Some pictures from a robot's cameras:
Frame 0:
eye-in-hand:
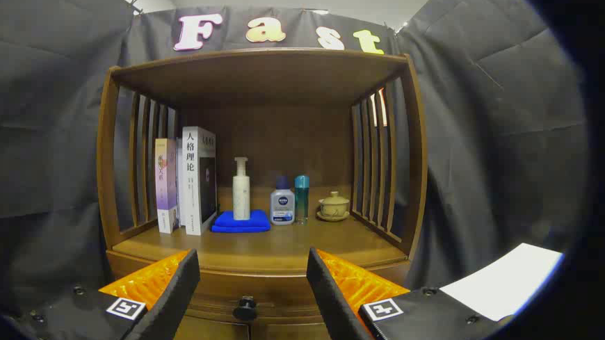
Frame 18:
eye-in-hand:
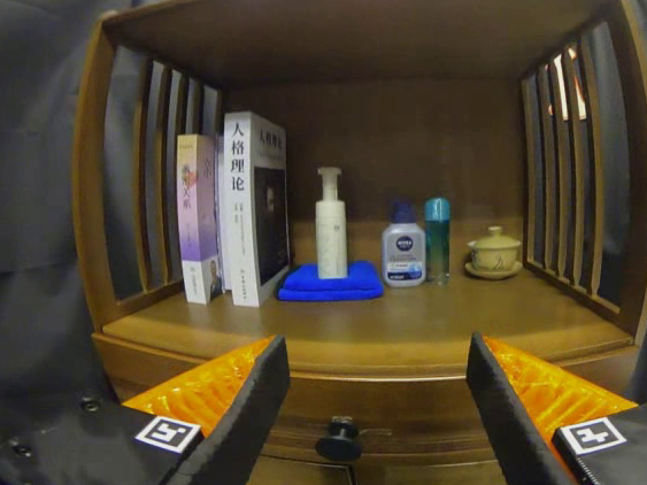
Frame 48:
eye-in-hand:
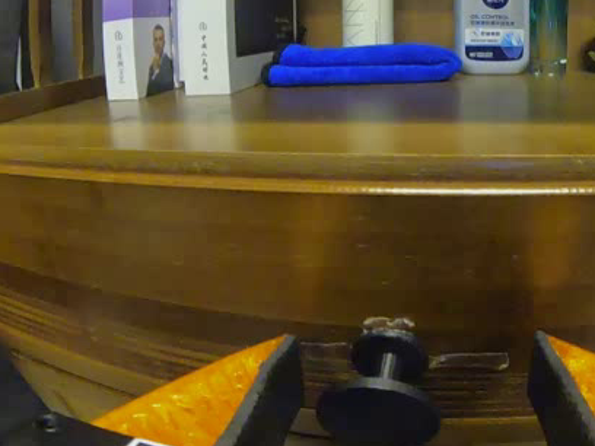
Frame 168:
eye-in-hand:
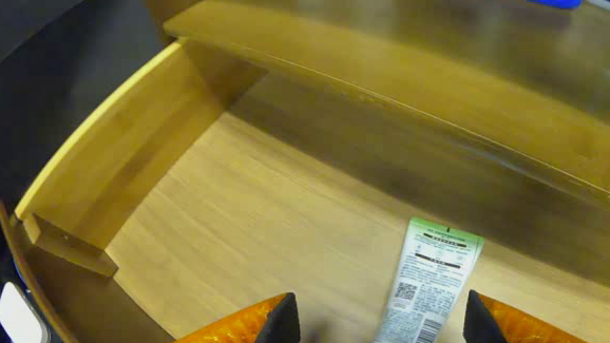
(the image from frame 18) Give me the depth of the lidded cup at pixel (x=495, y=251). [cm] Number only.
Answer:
49.7
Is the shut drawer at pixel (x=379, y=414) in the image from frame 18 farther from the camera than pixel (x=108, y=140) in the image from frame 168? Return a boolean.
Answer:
True
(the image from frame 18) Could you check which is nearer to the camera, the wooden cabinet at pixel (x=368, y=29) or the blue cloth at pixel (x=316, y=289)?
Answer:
wooden cabinet
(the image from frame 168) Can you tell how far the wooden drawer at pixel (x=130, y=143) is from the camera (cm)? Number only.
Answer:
26.2
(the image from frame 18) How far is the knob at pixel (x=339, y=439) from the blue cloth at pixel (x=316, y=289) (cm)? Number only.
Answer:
24.3
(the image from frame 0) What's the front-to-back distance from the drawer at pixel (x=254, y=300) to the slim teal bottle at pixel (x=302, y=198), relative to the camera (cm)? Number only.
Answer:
26.8
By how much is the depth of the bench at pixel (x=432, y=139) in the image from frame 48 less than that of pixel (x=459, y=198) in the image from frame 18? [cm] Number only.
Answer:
42.8
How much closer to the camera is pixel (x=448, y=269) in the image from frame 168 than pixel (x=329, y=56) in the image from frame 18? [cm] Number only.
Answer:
25.6
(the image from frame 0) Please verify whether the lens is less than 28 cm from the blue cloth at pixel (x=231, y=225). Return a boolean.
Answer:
False
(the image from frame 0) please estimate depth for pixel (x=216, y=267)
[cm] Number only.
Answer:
30.7
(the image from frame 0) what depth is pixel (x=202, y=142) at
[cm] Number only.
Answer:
46.4
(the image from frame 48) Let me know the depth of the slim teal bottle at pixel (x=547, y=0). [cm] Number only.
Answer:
30.2
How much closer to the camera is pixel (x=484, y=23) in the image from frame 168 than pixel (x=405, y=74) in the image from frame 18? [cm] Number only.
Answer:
33.9
